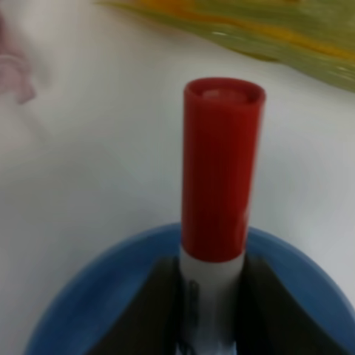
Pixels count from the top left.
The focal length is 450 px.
Say whether the marker pen located at <214, 191> is located less than 4 cm from the camera that shot this. Return a boolean. -> False
From this vantage point, how far off is the spot at pixel <91, 154>? Roughly is fine. -> The spot at pixel <91, 154> is at a depth of 21 cm.
How distant is the marker pen located at <214, 191> from the spot at pixel <50, 197>? Roughly is fine. -> Straight-line distance, the spot at pixel <50, 197> to the marker pen located at <214, 191>: 14 cm.
What's the depth of the spot at pixel <151, 162> in this frame? Roughly is fine. -> Judging by eye, the spot at pixel <151, 162> is 22 cm from the camera.
Estimate the camera's range to the spot at pixel <97, 73>. Roughly is fine. -> The camera sees the spot at pixel <97, 73> at a depth of 22 cm.
Give the depth of the spot at pixel <50, 197> relative to the camera. Roughly is fine. -> Seen from the camera, the spot at pixel <50, 197> lies at a depth of 21 cm.
